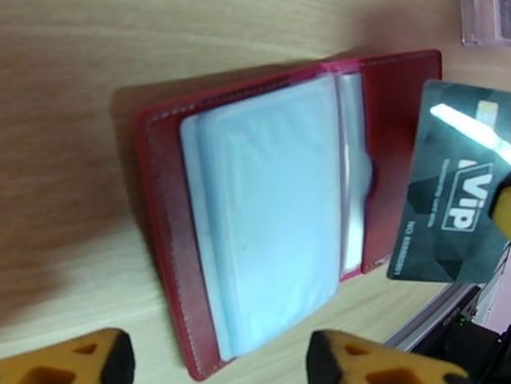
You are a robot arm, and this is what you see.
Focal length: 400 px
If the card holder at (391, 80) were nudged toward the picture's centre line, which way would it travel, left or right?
left

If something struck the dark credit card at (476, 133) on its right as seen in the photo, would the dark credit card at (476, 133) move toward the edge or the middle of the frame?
the middle

